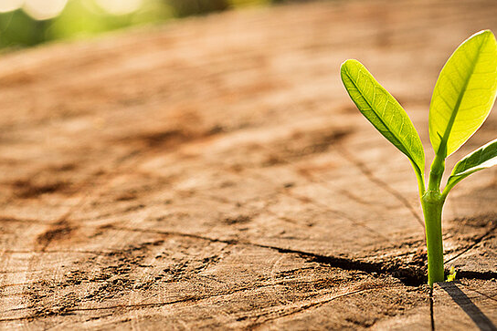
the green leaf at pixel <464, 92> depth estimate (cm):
23.0
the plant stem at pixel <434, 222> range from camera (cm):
23.3
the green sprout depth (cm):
23.5
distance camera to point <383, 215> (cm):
28.1
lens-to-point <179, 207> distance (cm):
29.5
